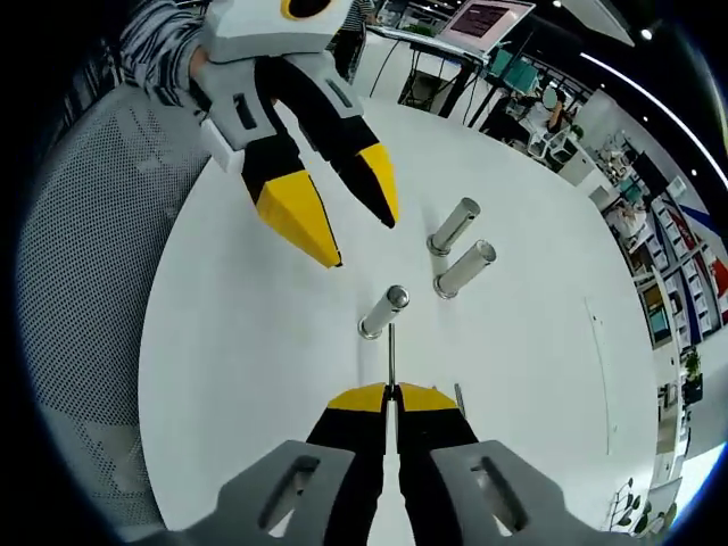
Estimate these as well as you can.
Query: Please tell me the depth of pixel x=302, y=170 as seen from the camera.
Result: 9.4 cm
Query: Please tell me the depth of pixel x=572, y=229 as seen from the camera.
Result: 40.4 cm
Query: Please tell me the depth of pixel x=479, y=82 as seen from the camera.
Result: 128.2 cm
Query: Please tell me the depth of pixel x=383, y=234 as seen from the camera.
Result: 22.7 cm
